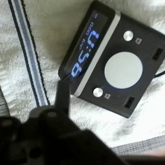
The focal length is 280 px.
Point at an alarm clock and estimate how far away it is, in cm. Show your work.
Position in the image: (123, 70)
Edges: (91, 103), (134, 19)
Apparent span = √((134 − 91)² + (103 − 19)²) = 94 px
Actual span ≈ 9.4 cm
Depth = focal length × actual span / apparent span = 280 × 9.4 / 94 = 28.0 cm
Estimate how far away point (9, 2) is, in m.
0.307
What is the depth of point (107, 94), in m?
0.285
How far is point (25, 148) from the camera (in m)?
0.113
